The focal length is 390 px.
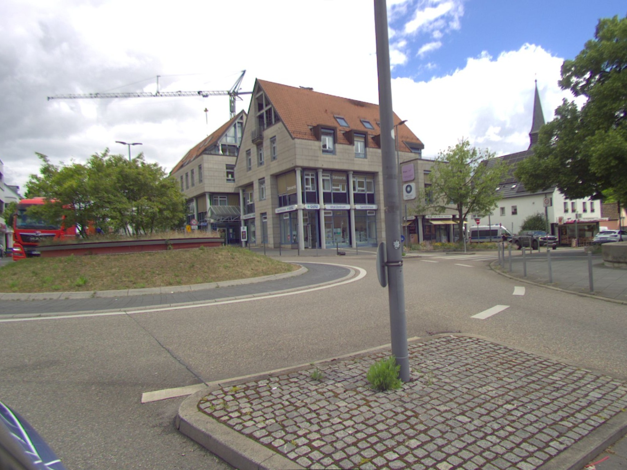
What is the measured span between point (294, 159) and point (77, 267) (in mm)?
23025

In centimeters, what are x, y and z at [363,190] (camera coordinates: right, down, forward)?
(530, -450, 4087)

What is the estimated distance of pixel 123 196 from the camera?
1544 centimetres

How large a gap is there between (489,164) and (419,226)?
29.3ft

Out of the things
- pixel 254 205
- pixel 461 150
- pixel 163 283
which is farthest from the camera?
pixel 254 205

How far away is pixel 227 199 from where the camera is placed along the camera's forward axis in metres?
48.8

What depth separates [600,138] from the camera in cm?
1729

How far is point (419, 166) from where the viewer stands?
126 ft

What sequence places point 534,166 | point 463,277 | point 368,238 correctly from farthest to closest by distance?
1. point 368,238
2. point 534,166
3. point 463,277

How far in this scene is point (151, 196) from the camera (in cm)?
1604

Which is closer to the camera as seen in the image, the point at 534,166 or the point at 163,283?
the point at 163,283

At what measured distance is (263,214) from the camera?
39.3m

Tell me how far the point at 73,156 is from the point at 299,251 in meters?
21.3

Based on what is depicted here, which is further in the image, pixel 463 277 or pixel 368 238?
pixel 368 238

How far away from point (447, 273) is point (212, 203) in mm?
38185

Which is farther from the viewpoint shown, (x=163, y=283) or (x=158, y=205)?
(x=158, y=205)

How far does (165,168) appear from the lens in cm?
1967

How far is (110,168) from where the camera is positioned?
14.4m

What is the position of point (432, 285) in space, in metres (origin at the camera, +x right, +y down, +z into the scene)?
(3.31, 1.37, 10.74)

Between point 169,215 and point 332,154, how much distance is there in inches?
871

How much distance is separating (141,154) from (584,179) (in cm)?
2244

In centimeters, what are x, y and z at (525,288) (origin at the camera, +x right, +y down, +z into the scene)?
(545, 134, 982)

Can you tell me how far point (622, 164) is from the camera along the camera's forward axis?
735 inches
